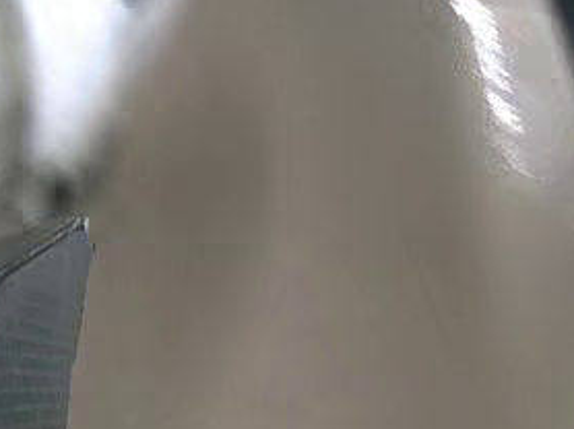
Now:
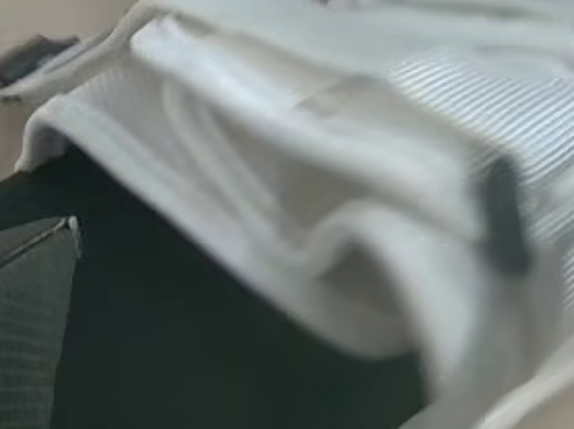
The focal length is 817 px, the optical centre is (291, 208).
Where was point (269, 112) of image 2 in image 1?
out of view
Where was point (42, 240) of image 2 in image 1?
on the gripper
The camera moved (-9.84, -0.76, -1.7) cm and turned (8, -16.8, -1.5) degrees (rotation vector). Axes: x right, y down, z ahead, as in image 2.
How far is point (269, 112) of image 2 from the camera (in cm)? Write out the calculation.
Match in image 1: out of view, so can't triangulate
Depth ≈ 12.5 cm
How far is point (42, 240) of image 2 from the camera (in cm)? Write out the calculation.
Match in image 1: it moves with the camera, so can't triangulate
Depth ≈ 9.3 cm
